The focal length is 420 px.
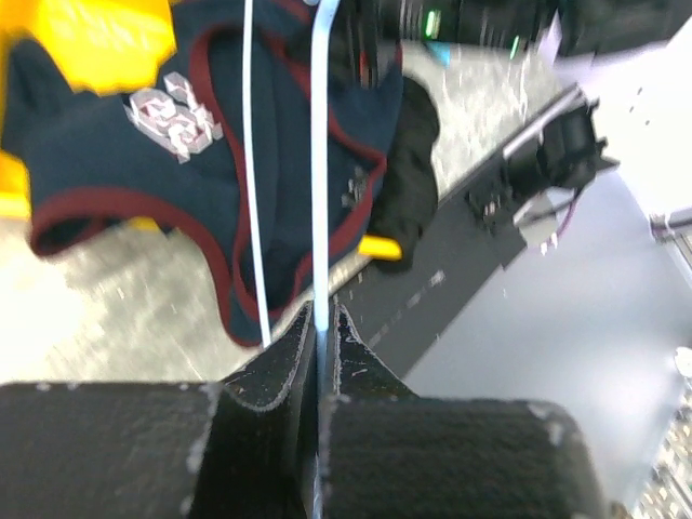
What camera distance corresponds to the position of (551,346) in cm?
57.5

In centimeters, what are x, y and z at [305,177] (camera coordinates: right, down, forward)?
(-3.6, -7.7, 38.9)

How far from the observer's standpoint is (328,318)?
0.123 meters

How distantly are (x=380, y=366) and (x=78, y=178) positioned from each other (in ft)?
0.851

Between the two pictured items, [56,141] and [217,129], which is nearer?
[56,141]

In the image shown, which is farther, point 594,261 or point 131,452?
point 594,261

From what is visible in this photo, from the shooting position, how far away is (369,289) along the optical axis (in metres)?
0.465

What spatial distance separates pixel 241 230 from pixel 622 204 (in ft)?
2.279

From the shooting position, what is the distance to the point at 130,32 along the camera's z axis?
40.6 centimetres

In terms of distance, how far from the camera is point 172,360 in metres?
0.366

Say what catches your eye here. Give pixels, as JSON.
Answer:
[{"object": "thin light-blue wire hanger", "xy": [319, 162]}]

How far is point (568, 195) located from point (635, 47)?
0.413 m

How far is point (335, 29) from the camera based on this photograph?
0.318 meters

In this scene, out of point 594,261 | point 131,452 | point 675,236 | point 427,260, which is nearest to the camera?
point 131,452

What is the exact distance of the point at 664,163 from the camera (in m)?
0.713

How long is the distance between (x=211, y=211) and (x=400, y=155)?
8.58 inches

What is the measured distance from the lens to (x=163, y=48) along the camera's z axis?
41.7cm

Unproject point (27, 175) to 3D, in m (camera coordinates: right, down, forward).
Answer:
(-0.215, -0.059, 0.283)
